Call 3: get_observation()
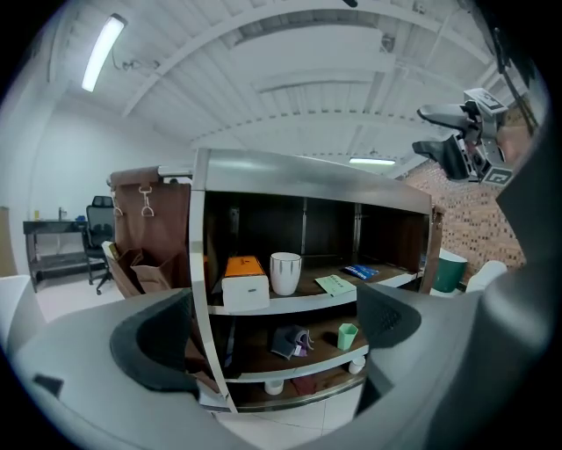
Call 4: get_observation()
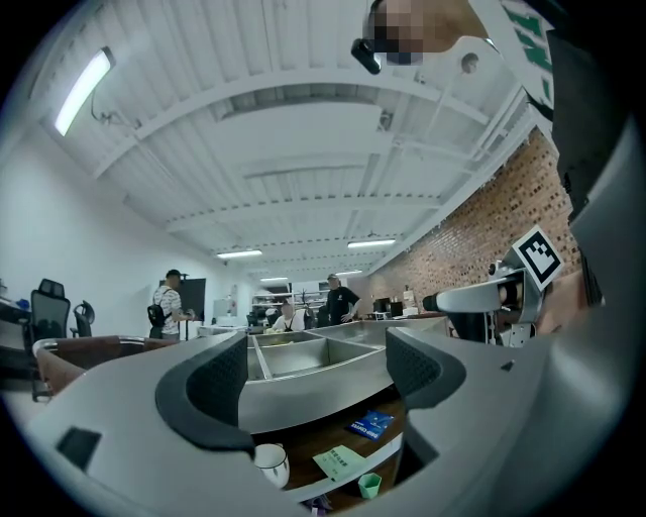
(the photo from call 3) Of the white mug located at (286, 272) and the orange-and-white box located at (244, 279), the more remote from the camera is the white mug.
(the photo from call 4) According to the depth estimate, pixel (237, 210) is 2478 millimeters from the camera.
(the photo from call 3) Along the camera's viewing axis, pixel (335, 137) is 2692 millimeters out.
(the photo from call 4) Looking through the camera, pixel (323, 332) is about 671 millimeters away.
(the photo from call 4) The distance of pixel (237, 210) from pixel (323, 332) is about 2656 millimeters.
